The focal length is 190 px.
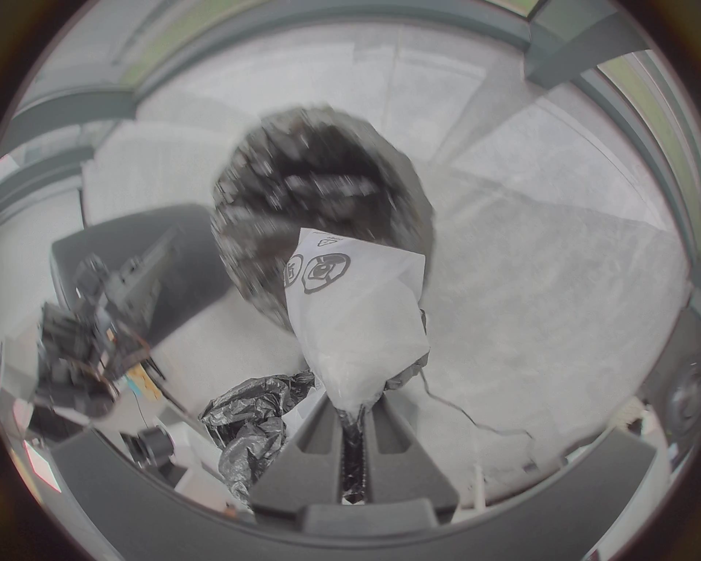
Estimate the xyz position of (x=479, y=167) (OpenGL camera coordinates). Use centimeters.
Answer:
(24.9, 21.8, -28.8)

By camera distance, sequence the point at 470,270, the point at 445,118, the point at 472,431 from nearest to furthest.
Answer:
1. the point at 445,118
2. the point at 470,270
3. the point at 472,431

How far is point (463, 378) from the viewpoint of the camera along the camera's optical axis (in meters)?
0.485

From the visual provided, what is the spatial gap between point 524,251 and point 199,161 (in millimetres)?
889

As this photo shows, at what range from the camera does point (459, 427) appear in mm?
583

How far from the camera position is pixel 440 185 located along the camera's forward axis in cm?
32.3

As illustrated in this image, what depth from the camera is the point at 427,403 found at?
0.562 m

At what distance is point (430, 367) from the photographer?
499 mm

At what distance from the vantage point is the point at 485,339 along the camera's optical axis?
42.2cm

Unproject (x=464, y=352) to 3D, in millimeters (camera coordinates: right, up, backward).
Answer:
(313, -200, -452)

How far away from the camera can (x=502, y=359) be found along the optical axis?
0.428 meters

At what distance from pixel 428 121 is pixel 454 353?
0.555m

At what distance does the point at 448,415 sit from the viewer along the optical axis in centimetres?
56.5

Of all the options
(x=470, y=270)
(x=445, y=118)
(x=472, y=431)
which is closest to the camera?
(x=445, y=118)

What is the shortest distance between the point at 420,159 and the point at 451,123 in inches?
3.85

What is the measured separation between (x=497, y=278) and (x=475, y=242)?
10.3cm

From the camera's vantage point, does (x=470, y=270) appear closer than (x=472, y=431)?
Yes

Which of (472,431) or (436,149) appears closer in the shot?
(436,149)

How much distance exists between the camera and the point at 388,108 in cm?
28.4

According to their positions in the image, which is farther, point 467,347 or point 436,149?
point 467,347

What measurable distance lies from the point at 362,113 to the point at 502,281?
1.532ft

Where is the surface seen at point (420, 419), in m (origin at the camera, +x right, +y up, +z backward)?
(0.272, -0.547, -0.612)

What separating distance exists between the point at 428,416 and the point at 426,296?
524 mm
